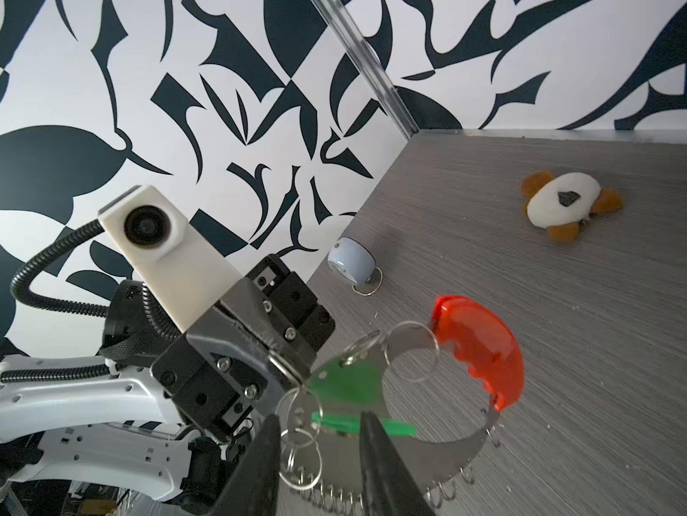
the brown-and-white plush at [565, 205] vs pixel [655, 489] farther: the brown-and-white plush at [565, 205]
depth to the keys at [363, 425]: 8.5 cm
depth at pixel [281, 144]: 65.4 cm
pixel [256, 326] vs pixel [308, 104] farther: pixel [308, 104]
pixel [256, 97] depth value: 59.8 cm
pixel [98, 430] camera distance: 34.4 cm
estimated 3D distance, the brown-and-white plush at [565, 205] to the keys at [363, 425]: 40.5 cm
